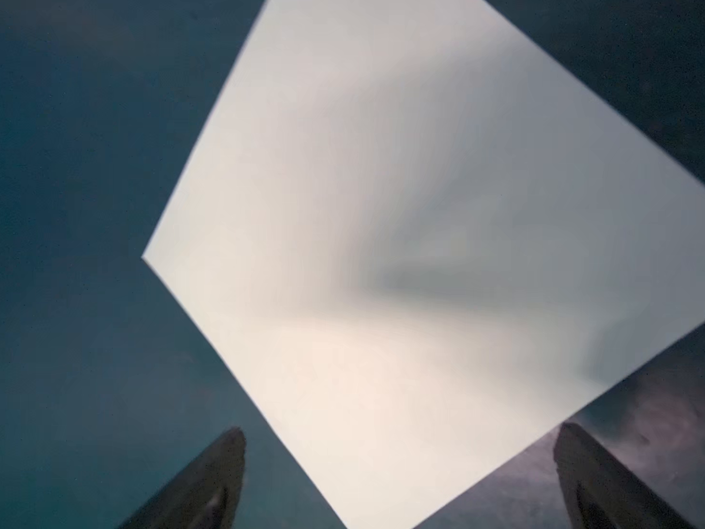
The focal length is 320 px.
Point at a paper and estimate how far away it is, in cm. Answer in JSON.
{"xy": [432, 247], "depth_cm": 12.7}
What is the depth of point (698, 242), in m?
0.098
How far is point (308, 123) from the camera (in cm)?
14.1
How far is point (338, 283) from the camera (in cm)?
14.5
